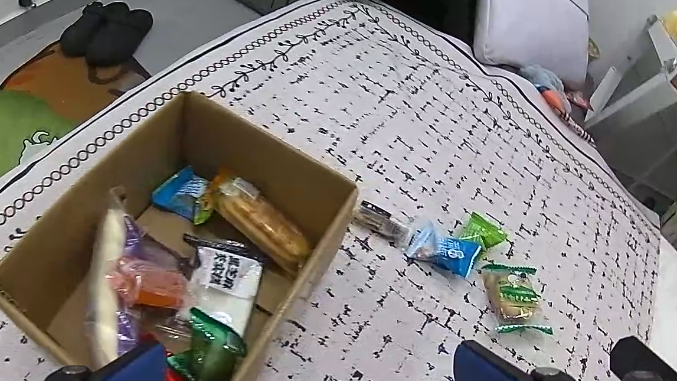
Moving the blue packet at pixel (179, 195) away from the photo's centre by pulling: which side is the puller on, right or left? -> left
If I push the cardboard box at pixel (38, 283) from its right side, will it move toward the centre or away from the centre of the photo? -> away from the centre
